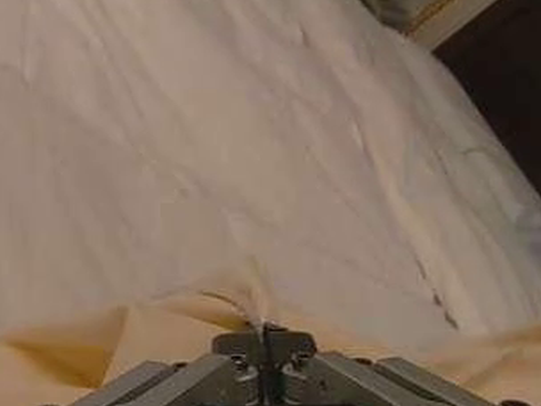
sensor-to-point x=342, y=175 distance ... 0.901 meters
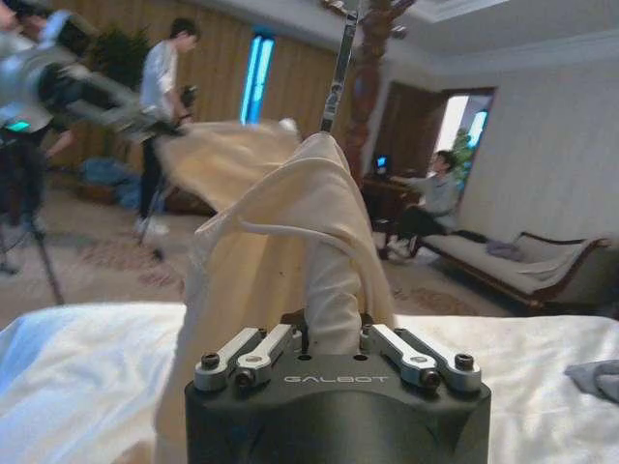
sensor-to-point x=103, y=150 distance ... 4.444 meters
